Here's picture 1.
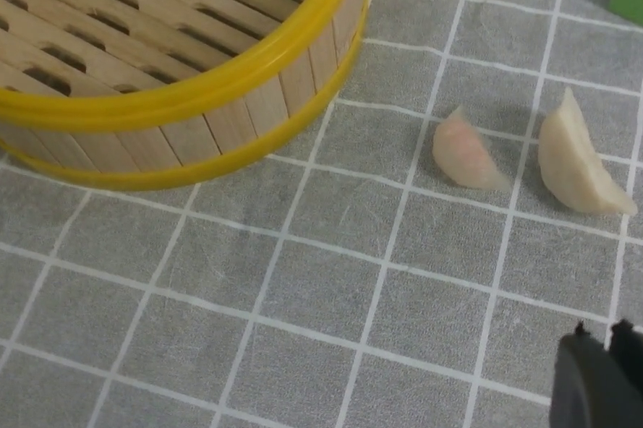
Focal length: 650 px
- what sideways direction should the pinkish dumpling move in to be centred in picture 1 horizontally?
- left
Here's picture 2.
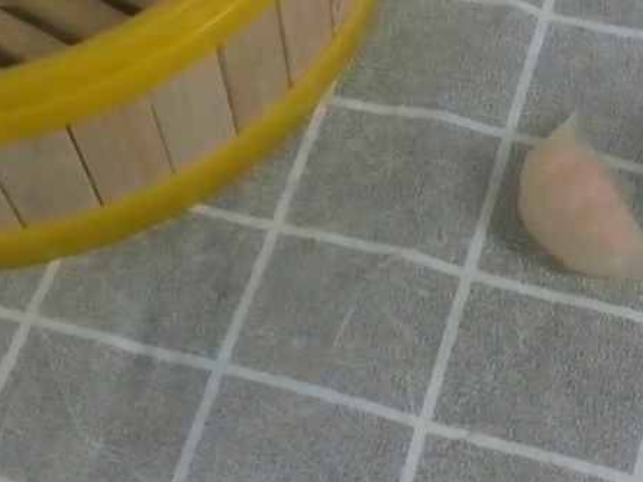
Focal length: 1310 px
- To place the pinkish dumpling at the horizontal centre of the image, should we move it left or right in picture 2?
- left
